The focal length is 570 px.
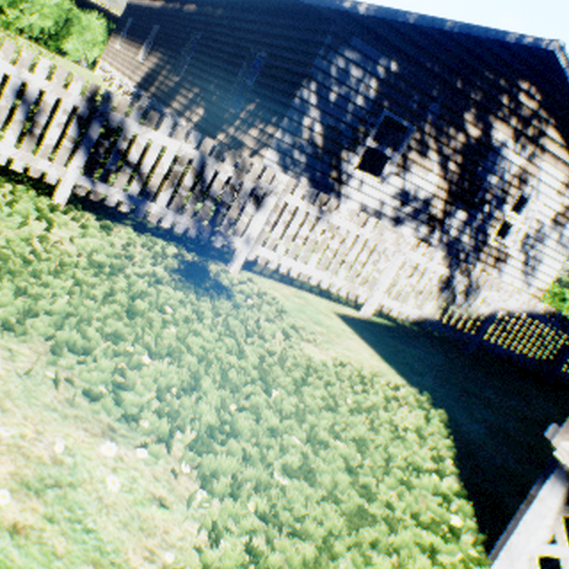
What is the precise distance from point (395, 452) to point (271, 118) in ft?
27.1

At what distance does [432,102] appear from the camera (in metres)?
12.7

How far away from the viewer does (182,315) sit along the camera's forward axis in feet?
17.0

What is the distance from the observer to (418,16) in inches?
425

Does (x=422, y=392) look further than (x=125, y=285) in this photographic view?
Yes

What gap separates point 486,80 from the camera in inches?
514

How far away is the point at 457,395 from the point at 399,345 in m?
1.10

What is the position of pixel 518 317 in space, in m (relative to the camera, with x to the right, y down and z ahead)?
(4.06, 0.47, 10.74)

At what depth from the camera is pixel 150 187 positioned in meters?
6.61

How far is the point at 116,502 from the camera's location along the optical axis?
9.48ft

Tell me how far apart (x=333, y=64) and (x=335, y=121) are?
1.20 metres

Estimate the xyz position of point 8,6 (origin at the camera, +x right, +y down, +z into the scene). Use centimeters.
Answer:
(-1370, -1373, 2511)

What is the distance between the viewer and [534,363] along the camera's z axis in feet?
37.6

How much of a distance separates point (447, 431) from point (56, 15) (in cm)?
2859

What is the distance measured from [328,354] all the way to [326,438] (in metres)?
1.98

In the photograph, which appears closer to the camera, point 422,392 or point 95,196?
point 95,196

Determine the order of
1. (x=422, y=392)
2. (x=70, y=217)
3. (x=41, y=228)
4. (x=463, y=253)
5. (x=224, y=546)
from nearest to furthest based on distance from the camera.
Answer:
(x=224, y=546)
(x=41, y=228)
(x=70, y=217)
(x=422, y=392)
(x=463, y=253)

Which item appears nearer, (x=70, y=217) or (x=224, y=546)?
(x=224, y=546)

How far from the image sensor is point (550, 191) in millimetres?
15670

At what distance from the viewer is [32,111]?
10.4 metres

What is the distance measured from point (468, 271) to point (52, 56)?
2265cm

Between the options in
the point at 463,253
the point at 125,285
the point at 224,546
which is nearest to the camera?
the point at 224,546

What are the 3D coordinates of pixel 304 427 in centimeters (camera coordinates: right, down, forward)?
(13, 103, 457)
